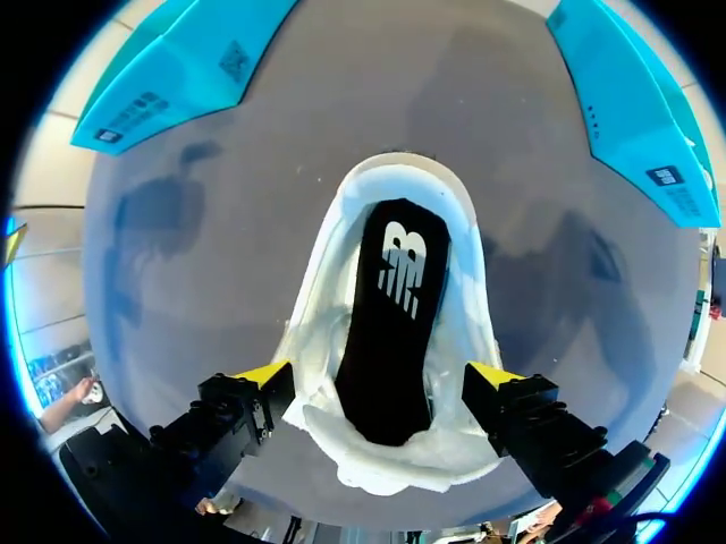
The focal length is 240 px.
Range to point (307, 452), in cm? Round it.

It's about 23 centimetres away.

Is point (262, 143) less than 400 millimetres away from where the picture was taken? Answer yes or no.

yes

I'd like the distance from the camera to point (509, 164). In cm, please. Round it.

The depth is 18 centimetres.

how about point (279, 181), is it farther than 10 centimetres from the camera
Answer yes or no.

yes

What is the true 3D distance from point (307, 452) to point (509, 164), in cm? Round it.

~38 centimetres

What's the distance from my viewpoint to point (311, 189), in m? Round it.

Point (311, 189) sits about 0.19 metres away.

